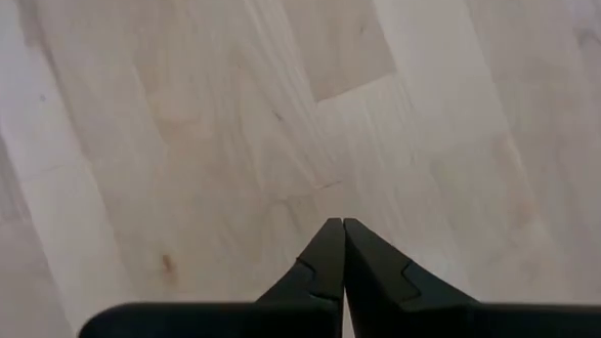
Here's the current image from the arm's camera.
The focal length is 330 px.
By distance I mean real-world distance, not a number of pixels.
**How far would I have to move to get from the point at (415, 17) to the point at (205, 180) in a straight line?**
5.9 in

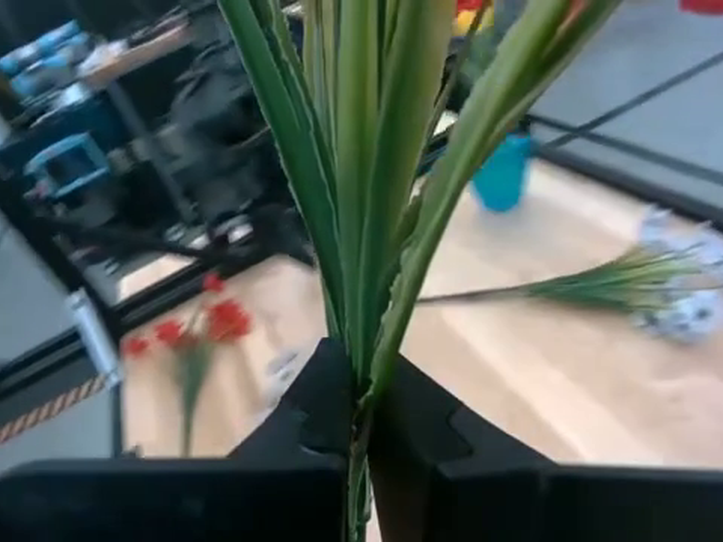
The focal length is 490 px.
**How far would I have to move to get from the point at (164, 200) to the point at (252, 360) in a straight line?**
98.9 in

